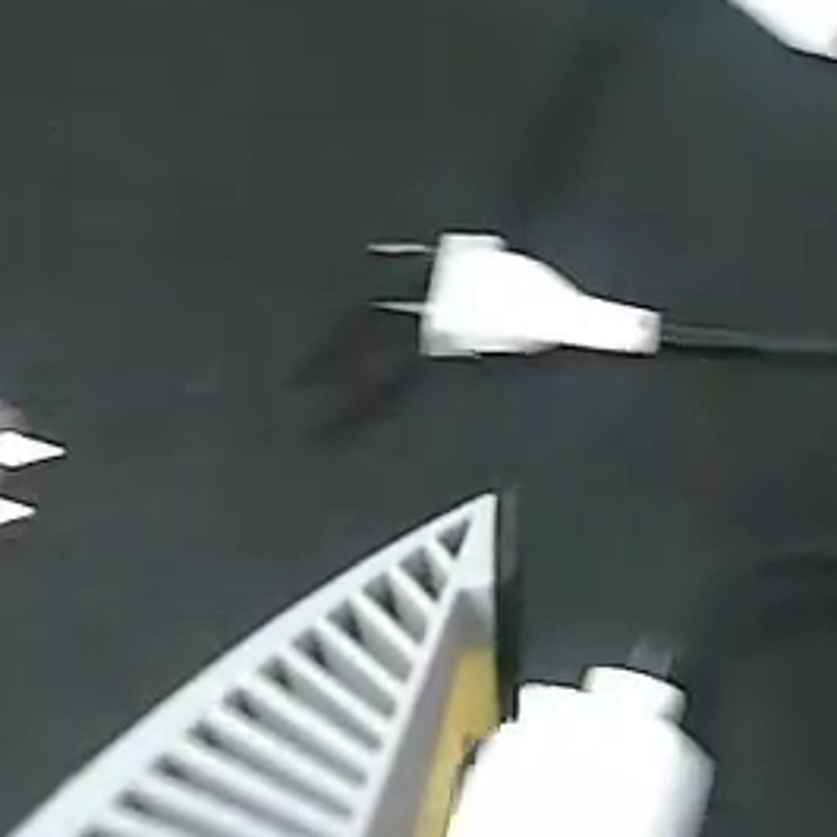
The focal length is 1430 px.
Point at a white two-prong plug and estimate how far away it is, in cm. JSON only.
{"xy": [495, 297], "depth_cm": 28.3}
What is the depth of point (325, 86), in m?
0.313
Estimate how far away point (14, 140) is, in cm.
30.8
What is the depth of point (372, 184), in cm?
30.2
